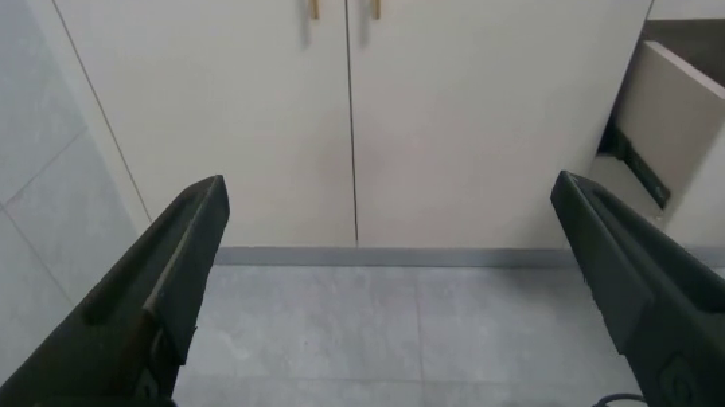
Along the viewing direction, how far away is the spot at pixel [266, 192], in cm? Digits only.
80.7
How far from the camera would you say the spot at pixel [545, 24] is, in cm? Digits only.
60.2
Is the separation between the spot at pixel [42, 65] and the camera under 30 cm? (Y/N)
N
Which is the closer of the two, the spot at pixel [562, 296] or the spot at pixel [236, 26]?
spot at pixel [236, 26]
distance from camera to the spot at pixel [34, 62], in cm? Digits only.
59.5
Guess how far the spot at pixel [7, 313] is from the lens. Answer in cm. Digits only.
55.0
